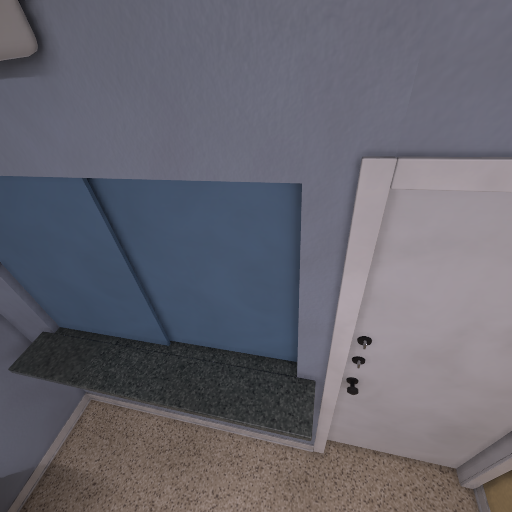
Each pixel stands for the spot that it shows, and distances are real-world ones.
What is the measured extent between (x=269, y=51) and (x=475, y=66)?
1.193ft

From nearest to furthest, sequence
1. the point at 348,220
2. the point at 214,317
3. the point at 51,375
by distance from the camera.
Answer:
the point at 348,220 → the point at 214,317 → the point at 51,375

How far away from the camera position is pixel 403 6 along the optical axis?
0.453 meters

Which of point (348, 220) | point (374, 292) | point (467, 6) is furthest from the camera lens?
point (374, 292)

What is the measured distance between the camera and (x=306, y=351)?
118.6 centimetres

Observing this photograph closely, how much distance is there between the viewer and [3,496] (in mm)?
1777

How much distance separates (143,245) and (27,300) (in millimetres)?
943

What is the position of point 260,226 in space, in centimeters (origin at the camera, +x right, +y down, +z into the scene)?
(1.5, -9.6, 89.8)

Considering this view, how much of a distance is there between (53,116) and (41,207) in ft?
1.460

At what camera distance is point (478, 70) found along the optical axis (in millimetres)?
483

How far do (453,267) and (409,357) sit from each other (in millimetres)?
520

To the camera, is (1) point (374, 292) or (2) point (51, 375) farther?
(2) point (51, 375)

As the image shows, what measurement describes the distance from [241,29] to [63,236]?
101.5 cm

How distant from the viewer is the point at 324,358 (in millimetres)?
1190

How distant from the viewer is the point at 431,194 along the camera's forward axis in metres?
0.712

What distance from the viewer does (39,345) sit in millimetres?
1616

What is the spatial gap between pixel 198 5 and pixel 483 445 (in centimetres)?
228.4

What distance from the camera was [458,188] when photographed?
0.602 m

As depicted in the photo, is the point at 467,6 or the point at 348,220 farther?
the point at 348,220

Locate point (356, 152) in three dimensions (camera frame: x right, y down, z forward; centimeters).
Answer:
(22.3, -23.0, 61.6)

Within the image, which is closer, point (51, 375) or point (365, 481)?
point (51, 375)

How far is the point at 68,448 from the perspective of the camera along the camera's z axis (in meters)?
2.132

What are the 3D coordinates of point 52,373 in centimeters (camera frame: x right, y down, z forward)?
(-108.0, 62.4, 147.3)
